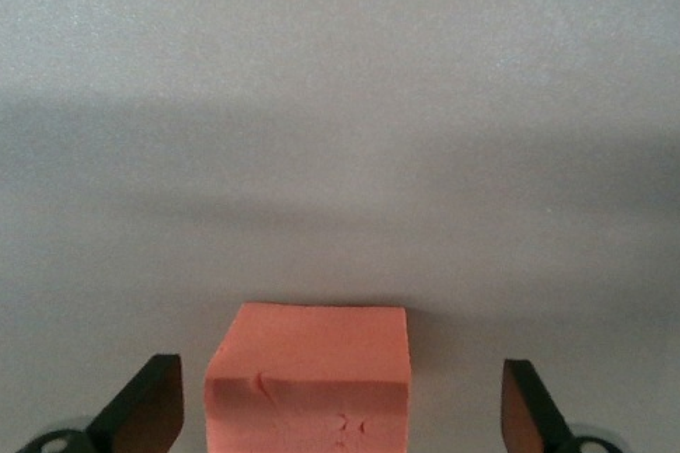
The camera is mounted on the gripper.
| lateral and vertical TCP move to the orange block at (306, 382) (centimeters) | left 1, then up 1 |
